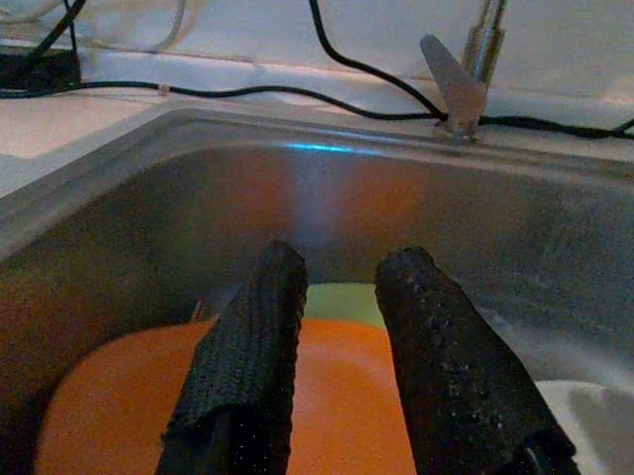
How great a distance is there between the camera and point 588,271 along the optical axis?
0.333 m

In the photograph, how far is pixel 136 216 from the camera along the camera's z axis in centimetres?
26.8

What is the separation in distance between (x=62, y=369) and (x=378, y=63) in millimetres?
351

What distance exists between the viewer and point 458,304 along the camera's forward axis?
0.242 ft

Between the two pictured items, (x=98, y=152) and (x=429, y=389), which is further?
(x=98, y=152)

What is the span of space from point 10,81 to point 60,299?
12.18 inches

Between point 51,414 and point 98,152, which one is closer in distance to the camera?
point 51,414

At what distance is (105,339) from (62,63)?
320 mm

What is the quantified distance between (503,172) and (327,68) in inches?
7.82

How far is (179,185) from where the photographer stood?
30.0 cm

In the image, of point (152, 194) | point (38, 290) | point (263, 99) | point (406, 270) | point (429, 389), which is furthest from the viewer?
point (263, 99)

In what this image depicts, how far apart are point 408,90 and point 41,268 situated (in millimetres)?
314

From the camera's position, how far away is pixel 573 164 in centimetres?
32.3

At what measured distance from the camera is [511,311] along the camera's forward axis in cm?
37.3

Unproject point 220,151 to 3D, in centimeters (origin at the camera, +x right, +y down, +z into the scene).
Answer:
(-7.7, -6.9, 32.2)

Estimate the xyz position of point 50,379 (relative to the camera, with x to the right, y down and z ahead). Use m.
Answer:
(-0.139, 0.075, 0.207)

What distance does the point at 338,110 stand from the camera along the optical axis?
393 millimetres

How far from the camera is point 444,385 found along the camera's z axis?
64 mm

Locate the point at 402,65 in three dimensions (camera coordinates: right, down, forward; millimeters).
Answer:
(84, -164, 377)

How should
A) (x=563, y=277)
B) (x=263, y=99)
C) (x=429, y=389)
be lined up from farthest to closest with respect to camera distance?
(x=263, y=99), (x=563, y=277), (x=429, y=389)

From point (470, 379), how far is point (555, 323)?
36.4 centimetres

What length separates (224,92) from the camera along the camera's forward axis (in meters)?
0.411

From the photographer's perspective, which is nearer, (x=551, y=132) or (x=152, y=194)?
(x=152, y=194)
